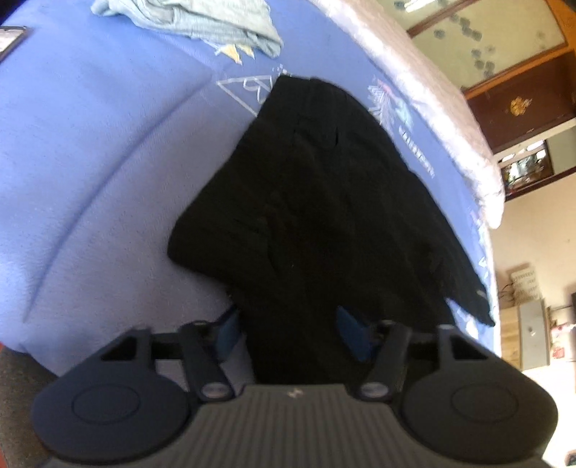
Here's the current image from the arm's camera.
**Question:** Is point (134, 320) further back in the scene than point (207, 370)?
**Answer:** Yes

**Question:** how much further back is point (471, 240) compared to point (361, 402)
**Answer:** 0.678 meters

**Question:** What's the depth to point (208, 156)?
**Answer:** 0.212 meters

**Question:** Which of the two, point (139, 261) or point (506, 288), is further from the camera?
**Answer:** Point (506, 288)

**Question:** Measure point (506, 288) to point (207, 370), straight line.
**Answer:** 2.171 meters

